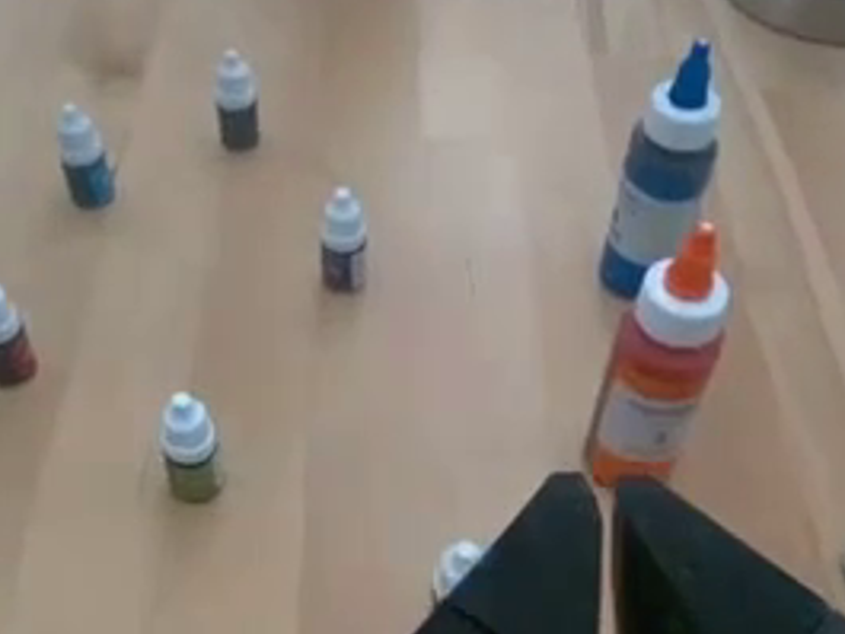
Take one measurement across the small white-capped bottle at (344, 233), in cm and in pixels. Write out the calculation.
Physical span ≈ 4.4 cm
Opposite edges: (344, 189), (344, 291)
Span in the image = 291 - 189 = 102 px
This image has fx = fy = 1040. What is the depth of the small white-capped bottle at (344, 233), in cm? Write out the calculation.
Distance from the camera = focal length * physical span / span in the image = 1040 * 4.4 / 102 = 44.9 cm
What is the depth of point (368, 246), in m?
0.46
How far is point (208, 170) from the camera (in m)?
0.49
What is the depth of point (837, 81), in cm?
58.5
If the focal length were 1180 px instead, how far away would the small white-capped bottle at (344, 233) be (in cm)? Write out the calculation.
Distance from the camera = focal length * physical span / span in the image = 1180 * 4.4 / 102 = 50.9 cm
